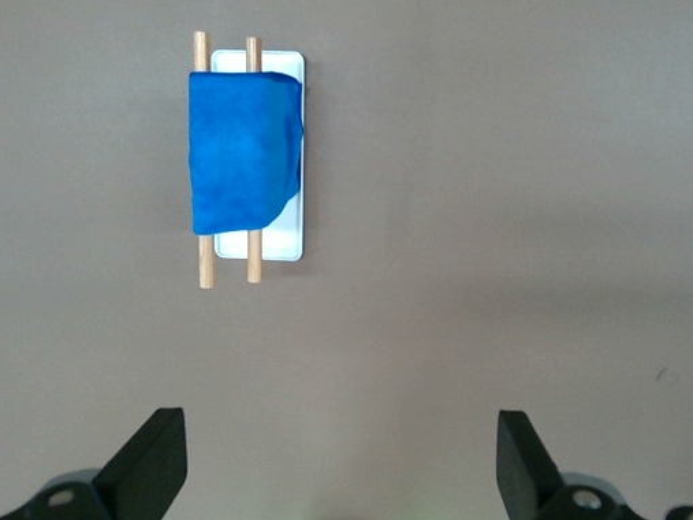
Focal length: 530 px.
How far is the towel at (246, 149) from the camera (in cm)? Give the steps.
Actual span ≈ 14.8 cm
Endpoints: (246, 73), (246, 229)
Span in the image = 229 − 73 = 156 px
Distance = focal length × actual span ÷ span in the image = 530 × 14.8 ÷ 156 = 50.3 cm
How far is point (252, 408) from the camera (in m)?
0.687
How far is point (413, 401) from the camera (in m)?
0.674
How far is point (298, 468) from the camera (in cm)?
69.9
